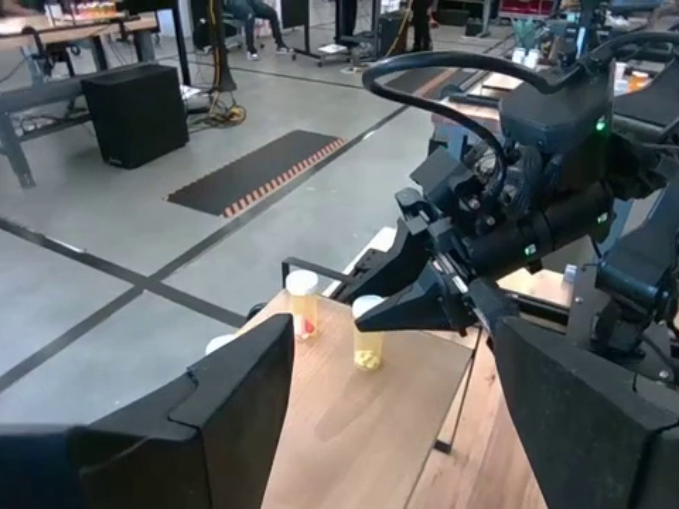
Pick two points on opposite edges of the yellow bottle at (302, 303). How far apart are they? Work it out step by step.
True size ~ 6.3 cm
Edge pixels: (302, 270), (302, 340)
Apparent size = 340 - 270 = 70 px
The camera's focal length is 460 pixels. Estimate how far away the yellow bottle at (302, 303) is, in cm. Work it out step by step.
Depth = focal length * true size / apparent size = 460 * 6.3 / 70 = 41.4 cm
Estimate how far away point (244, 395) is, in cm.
7.1
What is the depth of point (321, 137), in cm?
370.9
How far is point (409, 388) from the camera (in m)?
0.360
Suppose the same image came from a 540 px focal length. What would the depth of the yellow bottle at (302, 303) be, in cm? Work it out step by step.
Depth = focal length * true size / apparent size = 540 * 6.3 / 70 = 48.6 cm
